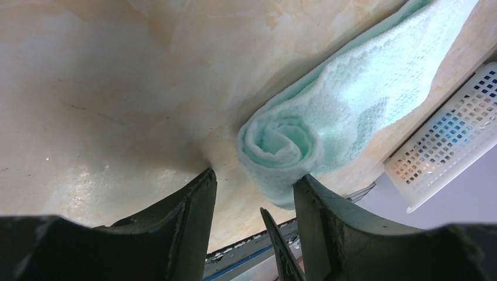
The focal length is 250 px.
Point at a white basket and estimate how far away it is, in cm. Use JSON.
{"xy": [456, 137], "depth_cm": 47.4}
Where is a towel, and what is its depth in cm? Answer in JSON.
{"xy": [311, 129], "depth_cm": 14.0}
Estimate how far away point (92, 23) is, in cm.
6.5
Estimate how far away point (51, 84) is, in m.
0.07
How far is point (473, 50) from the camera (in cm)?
34.2
